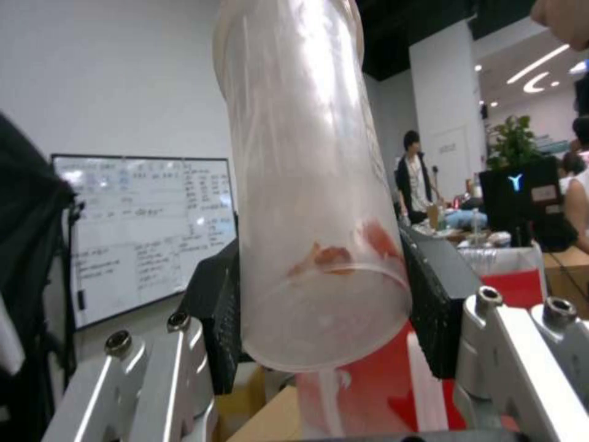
### distance from camera to the spot at (539, 53) in centimeters?
Looking through the camera, the spot at (539, 53) is about 482 cm away.

### The spot at (440, 158) is how far from the camera in centimeters?
Relative to the camera, the spot at (440, 158) sits at a depth of 527 cm.

### Range to the spot at (151, 102) in centimeters?
The camera is separated from the spot at (151, 102) by 251 cm.

### For this image, determine the depth of the spot at (443, 71). In centimeters, please.
The range from the camera to the spot at (443, 71) is 526 cm.

### Which one is more in the foreground, the spot at (72, 86) or the spot at (557, 59)?
Depth-wise, of the spot at (72, 86) and the spot at (557, 59), the nearer is the spot at (72, 86).

